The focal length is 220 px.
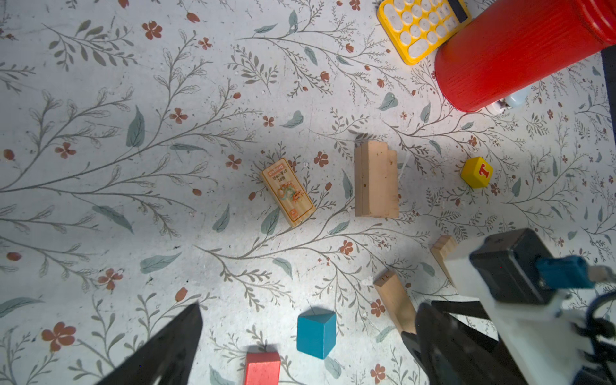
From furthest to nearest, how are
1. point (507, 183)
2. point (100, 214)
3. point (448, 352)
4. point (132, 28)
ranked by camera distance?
point (507, 183) > point (132, 28) > point (100, 214) > point (448, 352)

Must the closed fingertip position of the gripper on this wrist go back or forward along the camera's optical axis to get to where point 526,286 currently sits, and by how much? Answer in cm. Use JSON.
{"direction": "forward", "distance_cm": 3.0}

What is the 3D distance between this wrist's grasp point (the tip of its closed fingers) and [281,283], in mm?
129

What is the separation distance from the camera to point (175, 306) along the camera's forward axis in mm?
187

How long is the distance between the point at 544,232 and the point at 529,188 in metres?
0.07

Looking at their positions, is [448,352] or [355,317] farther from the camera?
[355,317]

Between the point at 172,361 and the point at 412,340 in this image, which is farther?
the point at 412,340

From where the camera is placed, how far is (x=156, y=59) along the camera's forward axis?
202 mm

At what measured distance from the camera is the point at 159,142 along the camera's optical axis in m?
0.20

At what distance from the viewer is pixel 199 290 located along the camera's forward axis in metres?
0.19

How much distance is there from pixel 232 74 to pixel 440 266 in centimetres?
32.4

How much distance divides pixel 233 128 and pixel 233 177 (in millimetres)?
47

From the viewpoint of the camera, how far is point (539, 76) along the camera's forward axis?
0.24m

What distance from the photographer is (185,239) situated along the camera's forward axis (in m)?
0.19

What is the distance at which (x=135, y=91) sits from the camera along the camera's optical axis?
19.4 cm

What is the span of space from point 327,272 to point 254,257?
0.08 metres

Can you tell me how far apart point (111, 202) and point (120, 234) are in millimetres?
26

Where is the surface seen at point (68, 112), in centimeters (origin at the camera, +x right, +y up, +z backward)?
(-19.7, 6.2, -17.7)

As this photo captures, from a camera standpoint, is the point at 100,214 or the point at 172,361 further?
the point at 100,214

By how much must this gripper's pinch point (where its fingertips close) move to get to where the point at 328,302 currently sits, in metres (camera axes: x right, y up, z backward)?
(0.022, -0.057, -0.135)

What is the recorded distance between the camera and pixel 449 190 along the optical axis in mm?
295

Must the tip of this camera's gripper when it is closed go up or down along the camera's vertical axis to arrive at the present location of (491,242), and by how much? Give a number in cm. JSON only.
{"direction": "up", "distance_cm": 2.0}

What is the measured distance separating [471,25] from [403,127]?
5.60 inches

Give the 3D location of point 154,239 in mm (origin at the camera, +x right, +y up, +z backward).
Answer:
(-133, -38, -187)

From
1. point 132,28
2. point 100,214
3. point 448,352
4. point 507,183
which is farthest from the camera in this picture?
point 507,183

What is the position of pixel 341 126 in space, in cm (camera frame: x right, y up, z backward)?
(4.0, 7.3, -25.5)

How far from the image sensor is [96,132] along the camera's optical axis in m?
0.18
